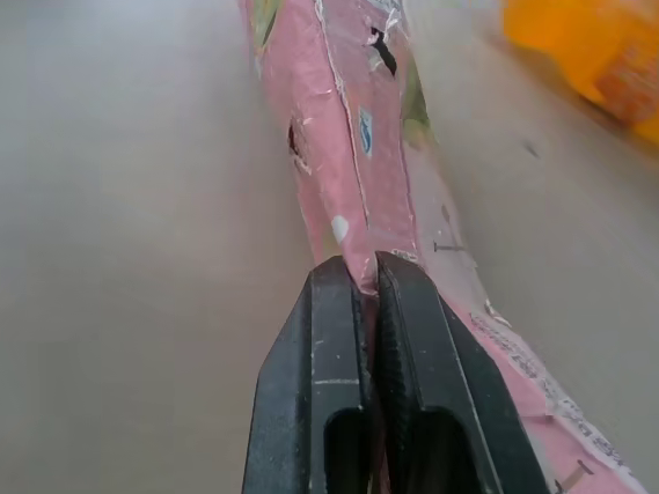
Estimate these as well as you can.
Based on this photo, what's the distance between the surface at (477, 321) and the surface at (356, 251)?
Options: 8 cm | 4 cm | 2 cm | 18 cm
4 cm
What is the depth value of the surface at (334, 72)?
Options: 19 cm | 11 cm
11 cm
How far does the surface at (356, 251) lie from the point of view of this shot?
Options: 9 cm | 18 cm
9 cm
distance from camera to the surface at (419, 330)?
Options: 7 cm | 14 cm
7 cm
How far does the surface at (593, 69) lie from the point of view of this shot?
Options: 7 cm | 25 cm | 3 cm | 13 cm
25 cm
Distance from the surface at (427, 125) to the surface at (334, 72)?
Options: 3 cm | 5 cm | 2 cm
5 cm
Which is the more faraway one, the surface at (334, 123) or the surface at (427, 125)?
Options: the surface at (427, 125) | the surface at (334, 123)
the surface at (427, 125)
